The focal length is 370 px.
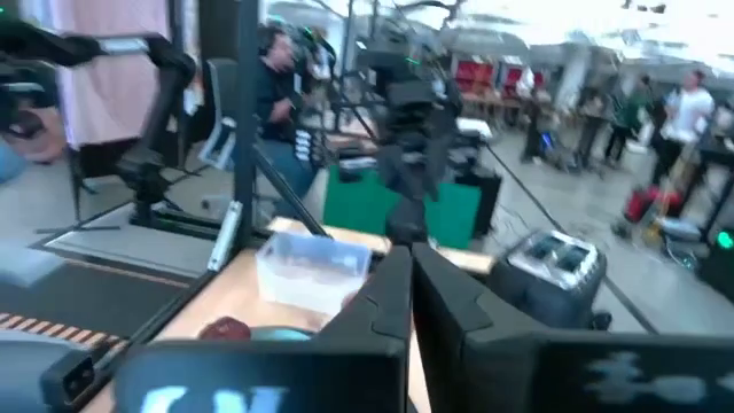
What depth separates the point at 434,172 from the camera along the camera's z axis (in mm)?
440

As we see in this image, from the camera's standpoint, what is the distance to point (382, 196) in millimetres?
1940

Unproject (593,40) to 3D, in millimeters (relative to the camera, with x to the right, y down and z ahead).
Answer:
(2836, -2056, 4579)

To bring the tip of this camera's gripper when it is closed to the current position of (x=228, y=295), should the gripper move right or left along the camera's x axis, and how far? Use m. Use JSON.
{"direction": "left", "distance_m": 0.266}

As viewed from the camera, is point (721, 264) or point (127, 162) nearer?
point (127, 162)

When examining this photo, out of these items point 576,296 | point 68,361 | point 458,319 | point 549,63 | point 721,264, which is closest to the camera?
point 458,319

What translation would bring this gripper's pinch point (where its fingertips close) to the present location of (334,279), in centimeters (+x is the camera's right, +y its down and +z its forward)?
(-7.5, 13.2, 65.8)

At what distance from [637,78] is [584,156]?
107.8 cm

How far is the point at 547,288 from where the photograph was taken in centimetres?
51.8

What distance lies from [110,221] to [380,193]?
6.811ft

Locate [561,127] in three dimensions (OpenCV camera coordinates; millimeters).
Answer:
(2627, -1049, 4955)

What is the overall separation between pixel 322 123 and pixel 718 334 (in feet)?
9.12

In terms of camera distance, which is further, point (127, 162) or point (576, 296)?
point (127, 162)

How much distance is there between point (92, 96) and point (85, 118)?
0.17 m

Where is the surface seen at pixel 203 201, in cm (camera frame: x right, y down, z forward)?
(-138.0, -4.1, 315.9)

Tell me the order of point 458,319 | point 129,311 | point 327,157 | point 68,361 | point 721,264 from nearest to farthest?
point 458,319 → point 68,361 → point 129,311 → point 327,157 → point 721,264

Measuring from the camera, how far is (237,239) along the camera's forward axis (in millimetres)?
846

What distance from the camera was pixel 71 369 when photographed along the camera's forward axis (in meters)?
0.43

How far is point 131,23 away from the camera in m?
2.70

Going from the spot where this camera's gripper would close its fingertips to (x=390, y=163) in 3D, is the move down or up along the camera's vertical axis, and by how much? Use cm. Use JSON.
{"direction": "up", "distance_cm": 6.9}

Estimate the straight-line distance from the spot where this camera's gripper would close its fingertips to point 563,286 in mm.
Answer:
496

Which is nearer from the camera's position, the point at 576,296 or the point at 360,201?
the point at 576,296

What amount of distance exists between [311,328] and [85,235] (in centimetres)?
256.7

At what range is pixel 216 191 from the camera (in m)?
3.41

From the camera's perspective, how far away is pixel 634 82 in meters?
4.55

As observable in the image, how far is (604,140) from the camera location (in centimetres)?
482.6

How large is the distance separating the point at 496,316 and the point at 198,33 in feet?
12.72
